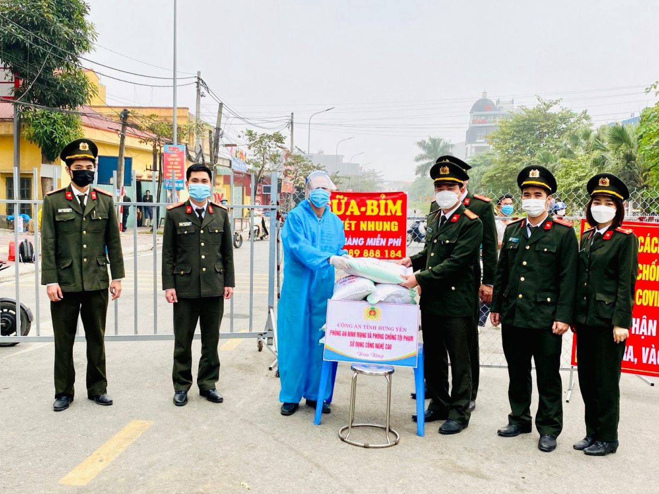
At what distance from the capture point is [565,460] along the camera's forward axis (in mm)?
4008

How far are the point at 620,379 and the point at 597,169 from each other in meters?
18.4

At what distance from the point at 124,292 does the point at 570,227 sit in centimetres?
806

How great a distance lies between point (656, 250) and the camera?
5289mm

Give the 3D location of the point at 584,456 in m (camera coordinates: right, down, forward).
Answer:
(1.71, 1.41, 4.08)

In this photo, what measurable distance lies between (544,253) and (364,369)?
4.95ft

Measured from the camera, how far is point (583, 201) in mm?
16296

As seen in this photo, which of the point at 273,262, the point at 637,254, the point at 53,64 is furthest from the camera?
the point at 53,64

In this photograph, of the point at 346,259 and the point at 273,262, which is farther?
the point at 273,262

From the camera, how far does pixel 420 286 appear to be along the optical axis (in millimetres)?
4528

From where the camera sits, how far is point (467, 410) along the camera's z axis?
14.8ft

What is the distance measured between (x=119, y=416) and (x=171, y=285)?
106 cm

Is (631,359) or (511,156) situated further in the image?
(511,156)

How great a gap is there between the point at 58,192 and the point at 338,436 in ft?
9.27

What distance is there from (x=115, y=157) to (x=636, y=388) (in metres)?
25.4

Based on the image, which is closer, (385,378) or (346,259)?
(346,259)

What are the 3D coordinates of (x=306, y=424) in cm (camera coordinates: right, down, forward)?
(-17, 132, 450)

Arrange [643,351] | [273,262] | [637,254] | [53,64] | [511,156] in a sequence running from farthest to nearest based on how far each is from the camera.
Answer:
[511,156] > [53,64] > [273,262] > [643,351] > [637,254]

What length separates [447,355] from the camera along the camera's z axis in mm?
4864

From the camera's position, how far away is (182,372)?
4.87 meters

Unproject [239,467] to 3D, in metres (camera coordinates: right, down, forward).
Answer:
(-0.55, 1.35, 3.68)

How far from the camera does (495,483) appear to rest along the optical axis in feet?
11.8

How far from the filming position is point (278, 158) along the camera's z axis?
1494 inches
